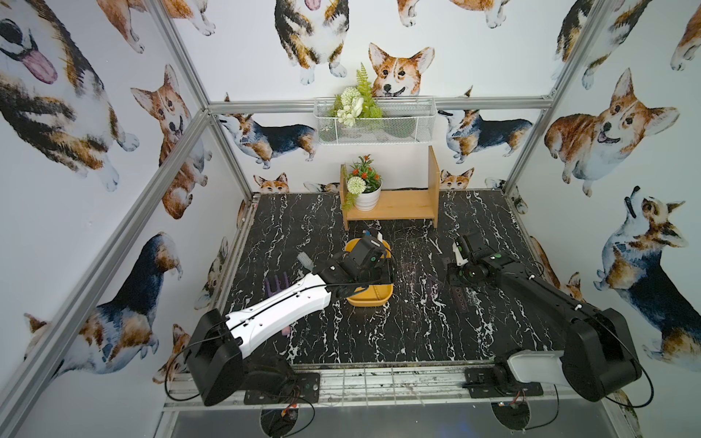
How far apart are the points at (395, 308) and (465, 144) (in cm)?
70.1
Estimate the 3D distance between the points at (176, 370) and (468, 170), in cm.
126.4
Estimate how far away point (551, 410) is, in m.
0.721
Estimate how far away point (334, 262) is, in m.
0.589
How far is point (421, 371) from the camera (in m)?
0.786
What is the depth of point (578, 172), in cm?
87.7
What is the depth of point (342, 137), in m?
0.902
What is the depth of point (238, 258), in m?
1.046
